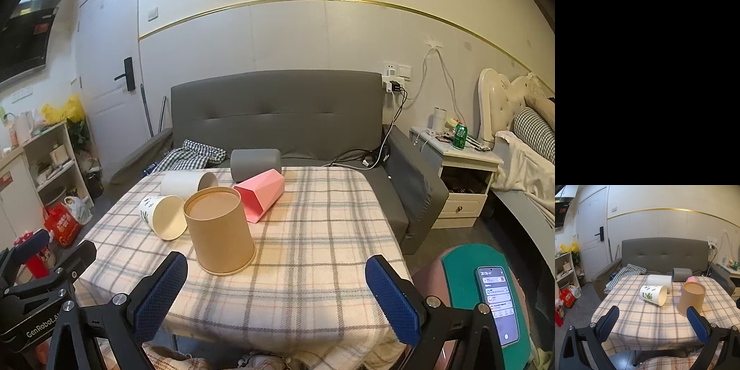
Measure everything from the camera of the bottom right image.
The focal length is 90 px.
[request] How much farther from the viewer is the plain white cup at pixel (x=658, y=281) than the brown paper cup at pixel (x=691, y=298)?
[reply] 0.132 m
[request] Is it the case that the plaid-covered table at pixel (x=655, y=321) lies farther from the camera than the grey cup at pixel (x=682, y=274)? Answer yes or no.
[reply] No
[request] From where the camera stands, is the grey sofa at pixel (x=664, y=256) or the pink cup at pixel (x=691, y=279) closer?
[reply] The pink cup
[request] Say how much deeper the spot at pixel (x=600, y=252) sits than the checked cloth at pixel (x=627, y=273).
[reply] 0.385 m
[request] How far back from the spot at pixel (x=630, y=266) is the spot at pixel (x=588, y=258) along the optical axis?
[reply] 0.342 m
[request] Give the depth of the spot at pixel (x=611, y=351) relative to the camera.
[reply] 0.197 m
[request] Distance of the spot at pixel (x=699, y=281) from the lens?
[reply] 0.439 m
